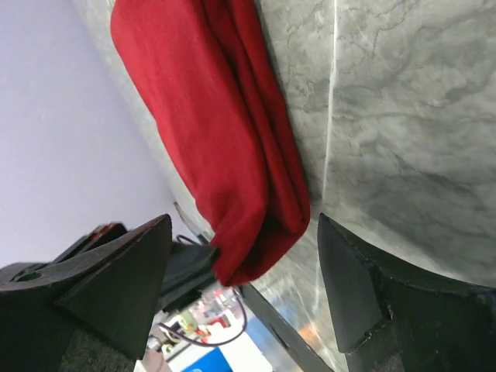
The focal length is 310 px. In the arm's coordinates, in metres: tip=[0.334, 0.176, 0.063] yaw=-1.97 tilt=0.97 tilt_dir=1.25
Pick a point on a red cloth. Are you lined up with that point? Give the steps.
Red cloth: pixel (194, 54)
Going straight down, the gripper lands at: (319, 176)
Gap right in the picture ≈ -0.079 m
Gap up in the picture ≈ 0.043 m
Picture right, in the arm's axes = (cos(yaw), sin(yaw)) = (cos(-1.97), sin(-1.97)) = (-0.389, -0.921)
Picture up, in the arm's axes = (-sin(yaw), cos(yaw)) = (0.921, -0.389)
Move = gap right * picture right + gap up * picture up = -0.079 * (-0.389, -0.921) + 0.043 * (0.921, -0.389) = (0.070, 0.056) m
Target = tip + move = (0.334, 0.176) + (0.070, 0.056) = (0.404, 0.232) m
Length of the move = sqrt(0.070^2 + 0.056^2) = 0.090 m
Lined up (within 0.02 m)? 0.090 >= 0.02, so no
